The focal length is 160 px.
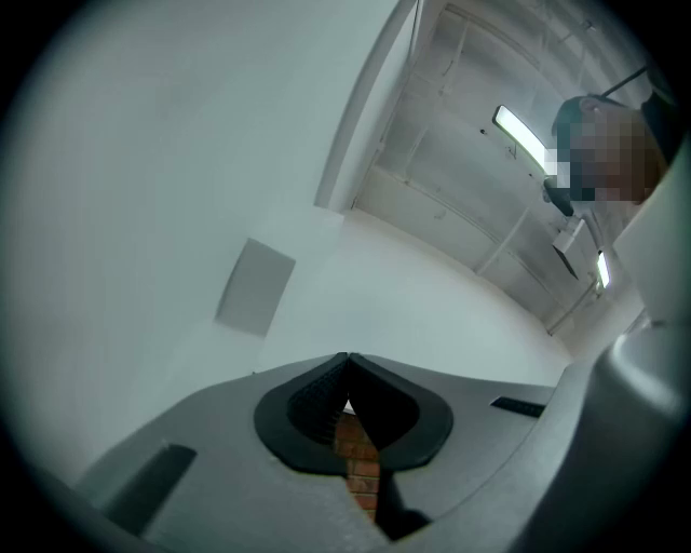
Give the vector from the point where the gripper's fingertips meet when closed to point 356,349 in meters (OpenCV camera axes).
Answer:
(0.026, 0.195, 0.391)

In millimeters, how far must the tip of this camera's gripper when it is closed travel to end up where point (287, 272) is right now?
318

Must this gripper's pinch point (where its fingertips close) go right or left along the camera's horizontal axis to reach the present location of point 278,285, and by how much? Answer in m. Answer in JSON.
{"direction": "left", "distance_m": 0.176}

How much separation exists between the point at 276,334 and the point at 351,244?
72.5 centimetres

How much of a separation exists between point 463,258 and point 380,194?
1.22 m

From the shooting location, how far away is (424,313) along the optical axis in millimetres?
766

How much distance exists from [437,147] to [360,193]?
99.6 centimetres

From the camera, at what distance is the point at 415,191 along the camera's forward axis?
4.855 ft

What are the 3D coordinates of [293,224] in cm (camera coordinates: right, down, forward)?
(-19.0, -17.6, 55.4)

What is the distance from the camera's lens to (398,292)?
0.83m

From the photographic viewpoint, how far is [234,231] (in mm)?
332

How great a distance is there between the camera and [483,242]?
152.3 centimetres

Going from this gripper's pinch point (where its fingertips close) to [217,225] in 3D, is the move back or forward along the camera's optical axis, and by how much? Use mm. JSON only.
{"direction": "forward", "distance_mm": 160}

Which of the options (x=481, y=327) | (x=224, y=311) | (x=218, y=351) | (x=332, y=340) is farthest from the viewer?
(x=481, y=327)

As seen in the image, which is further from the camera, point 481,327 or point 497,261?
point 497,261

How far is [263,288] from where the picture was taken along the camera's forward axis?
0.38 meters

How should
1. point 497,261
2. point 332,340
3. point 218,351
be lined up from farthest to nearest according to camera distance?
1. point 497,261
2. point 332,340
3. point 218,351

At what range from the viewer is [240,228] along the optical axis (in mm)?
347

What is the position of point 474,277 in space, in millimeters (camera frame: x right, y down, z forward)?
(1453, 44, 1574)

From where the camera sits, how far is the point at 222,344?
32.2cm

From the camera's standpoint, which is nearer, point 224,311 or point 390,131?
point 224,311

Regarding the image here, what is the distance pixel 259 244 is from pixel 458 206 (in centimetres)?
204.7

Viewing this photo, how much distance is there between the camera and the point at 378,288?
2.567ft

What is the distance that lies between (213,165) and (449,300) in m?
1.23

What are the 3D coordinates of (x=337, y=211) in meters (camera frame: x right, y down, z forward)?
(-0.065, -0.448, 1.129)

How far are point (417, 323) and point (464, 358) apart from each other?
0.30 metres

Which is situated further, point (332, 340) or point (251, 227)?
point (332, 340)
